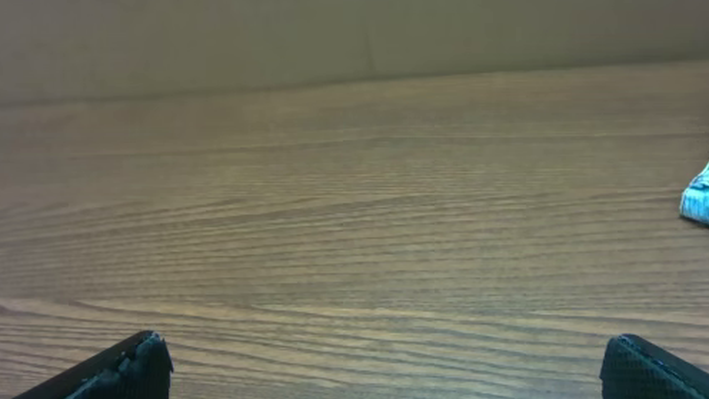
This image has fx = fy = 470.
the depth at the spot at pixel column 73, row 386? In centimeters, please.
7.2 centimeters, roughly.
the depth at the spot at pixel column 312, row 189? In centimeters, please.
42.0 centimeters, roughly.
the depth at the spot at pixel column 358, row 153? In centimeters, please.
45.7 centimeters, roughly.
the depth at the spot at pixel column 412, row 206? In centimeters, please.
37.4 centimeters, roughly.
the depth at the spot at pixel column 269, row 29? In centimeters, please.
58.7 centimeters, roughly.
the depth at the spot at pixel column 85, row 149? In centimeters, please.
57.2 centimeters, roughly.
